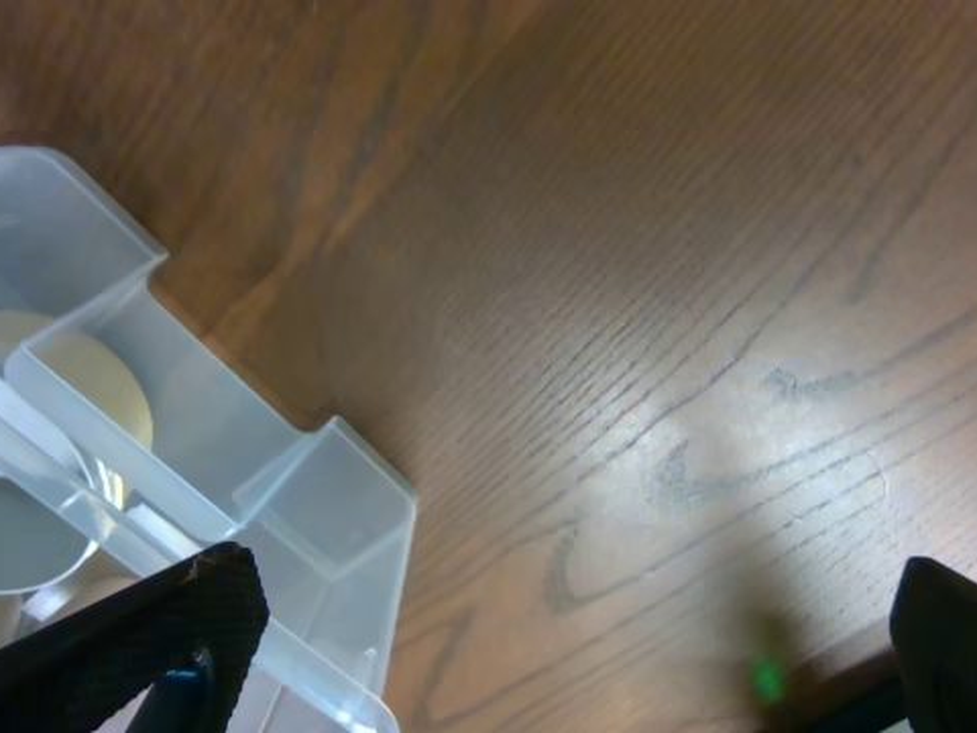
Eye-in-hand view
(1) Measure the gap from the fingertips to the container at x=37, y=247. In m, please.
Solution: 0.314
